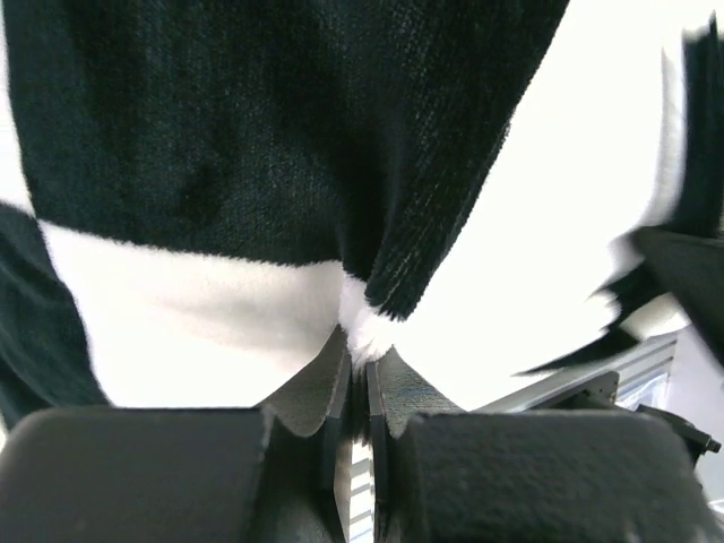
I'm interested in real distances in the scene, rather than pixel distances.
Query: Any idea how far point <299, 37> is from point <75, 102>? Roughly is fine.
Result: Around 6 cm.
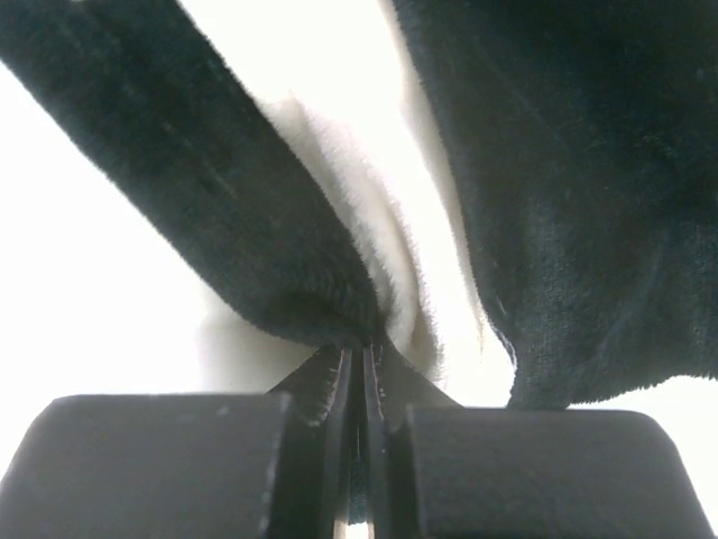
Query: Any idea how far point <398, 386> is from point <150, 213>? Roughly is fine.
Result: Around 10 cm.
